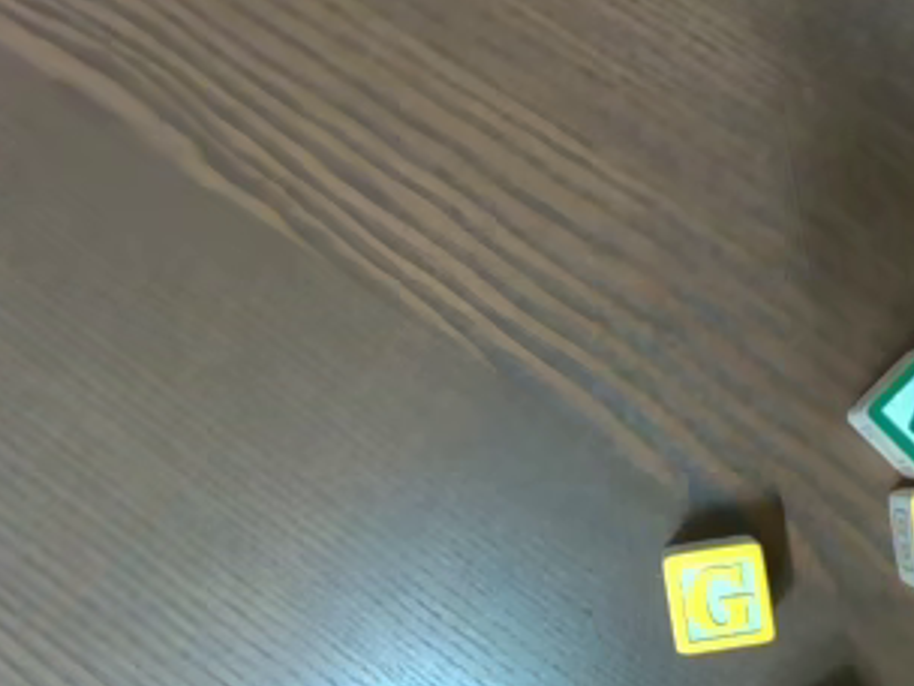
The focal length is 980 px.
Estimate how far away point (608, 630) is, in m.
0.326
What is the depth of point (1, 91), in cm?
34.3
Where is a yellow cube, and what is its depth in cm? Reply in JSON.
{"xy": [717, 570], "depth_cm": 29.3}
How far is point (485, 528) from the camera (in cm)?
32.9
